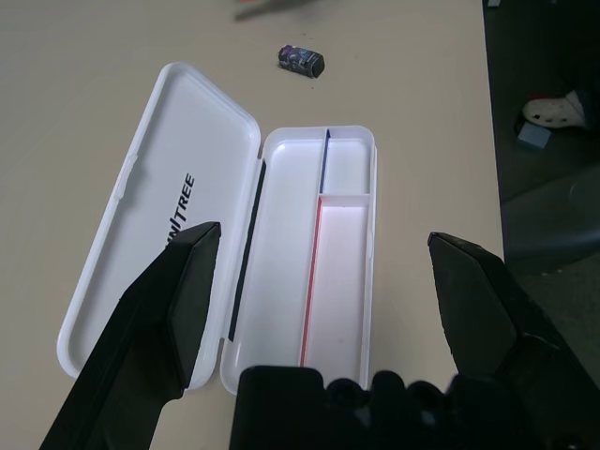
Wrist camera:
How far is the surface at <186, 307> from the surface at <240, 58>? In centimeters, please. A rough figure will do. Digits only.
33

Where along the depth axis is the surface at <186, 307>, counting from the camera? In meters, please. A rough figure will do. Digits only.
0.09

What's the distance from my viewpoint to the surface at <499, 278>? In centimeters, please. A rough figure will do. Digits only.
9

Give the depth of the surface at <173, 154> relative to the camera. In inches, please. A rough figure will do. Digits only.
9

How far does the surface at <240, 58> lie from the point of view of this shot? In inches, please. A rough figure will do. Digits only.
14

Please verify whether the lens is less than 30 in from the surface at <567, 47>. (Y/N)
N

